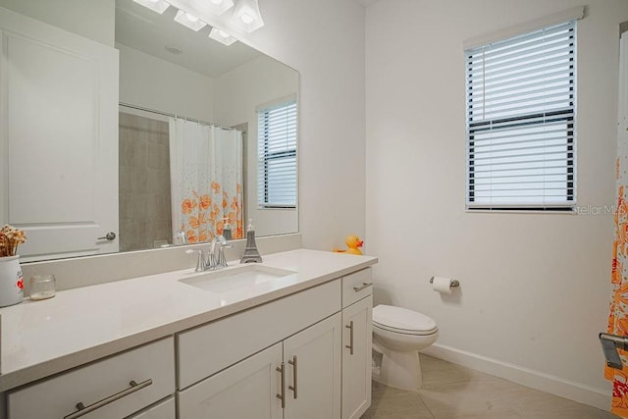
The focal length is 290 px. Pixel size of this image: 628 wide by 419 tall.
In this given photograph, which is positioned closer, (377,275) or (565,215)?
(565,215)

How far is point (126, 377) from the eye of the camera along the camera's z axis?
25.4 inches

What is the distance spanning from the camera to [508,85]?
1.96 meters

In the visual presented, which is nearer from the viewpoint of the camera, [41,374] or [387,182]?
[41,374]

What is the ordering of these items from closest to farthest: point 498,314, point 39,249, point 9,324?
point 9,324, point 39,249, point 498,314

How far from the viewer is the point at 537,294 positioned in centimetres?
187

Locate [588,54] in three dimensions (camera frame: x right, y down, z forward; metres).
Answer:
(1.57, -0.89, 1.68)

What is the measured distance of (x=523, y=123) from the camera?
75.2 inches

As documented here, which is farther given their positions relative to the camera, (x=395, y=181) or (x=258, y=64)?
(x=395, y=181)

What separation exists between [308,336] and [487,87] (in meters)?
2.02

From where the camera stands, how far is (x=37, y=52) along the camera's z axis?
95 centimetres

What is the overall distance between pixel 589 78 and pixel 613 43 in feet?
0.62

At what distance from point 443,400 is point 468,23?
250 cm

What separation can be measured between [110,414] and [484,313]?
2.18m

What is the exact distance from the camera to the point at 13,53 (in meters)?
0.91

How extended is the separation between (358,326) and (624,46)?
1832 mm

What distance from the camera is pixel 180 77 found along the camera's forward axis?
1.35 meters

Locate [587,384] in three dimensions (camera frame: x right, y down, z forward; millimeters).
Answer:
(1594, 1019, 1714)

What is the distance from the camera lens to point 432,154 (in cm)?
223

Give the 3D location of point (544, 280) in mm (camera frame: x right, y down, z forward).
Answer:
(1442, 443, 1842)

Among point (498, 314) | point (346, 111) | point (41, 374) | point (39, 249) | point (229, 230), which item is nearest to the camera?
point (41, 374)

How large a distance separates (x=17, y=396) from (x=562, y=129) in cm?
253

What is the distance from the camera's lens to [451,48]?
84.3 inches
